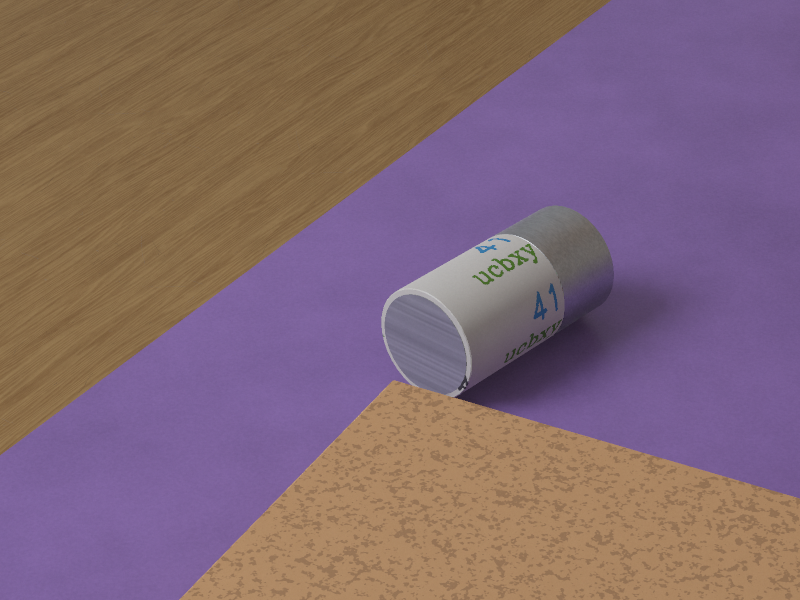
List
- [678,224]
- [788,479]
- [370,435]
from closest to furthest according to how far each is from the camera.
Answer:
[370,435] → [788,479] → [678,224]

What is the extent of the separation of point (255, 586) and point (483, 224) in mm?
177

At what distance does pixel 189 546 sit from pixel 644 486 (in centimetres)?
9.0

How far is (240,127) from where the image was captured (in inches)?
83.32

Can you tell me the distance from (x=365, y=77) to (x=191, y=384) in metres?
1.79

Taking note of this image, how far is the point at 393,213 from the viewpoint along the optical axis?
514 mm

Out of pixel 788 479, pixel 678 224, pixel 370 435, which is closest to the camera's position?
pixel 370 435

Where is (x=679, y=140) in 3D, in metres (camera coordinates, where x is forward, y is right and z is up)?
(0.548, 0.075, 0.043)

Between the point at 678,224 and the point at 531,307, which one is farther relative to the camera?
the point at 678,224

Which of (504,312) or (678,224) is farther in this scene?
(678,224)

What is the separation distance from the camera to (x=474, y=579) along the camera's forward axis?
0.35 meters

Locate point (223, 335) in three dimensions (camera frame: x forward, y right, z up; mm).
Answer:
(465, -40, -8)

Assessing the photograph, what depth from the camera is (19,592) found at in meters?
0.39

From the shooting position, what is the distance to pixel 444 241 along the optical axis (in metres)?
0.50

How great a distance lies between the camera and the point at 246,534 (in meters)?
0.36

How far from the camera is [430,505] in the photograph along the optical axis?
371mm

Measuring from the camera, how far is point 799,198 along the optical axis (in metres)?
0.52

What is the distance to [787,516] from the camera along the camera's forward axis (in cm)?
36.8

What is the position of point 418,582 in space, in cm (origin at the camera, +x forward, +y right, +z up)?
(35.2, 0.3, -4.9)

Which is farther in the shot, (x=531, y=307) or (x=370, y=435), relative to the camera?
(x=531, y=307)

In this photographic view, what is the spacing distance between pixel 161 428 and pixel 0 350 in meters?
1.35

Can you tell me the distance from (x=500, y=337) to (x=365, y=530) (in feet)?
0.27
